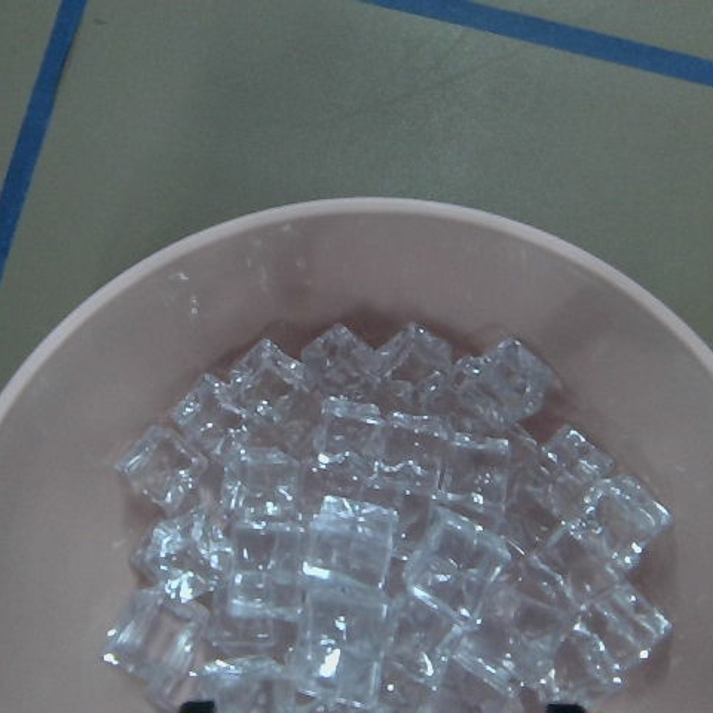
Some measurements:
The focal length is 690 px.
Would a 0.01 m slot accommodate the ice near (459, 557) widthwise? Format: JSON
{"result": false}

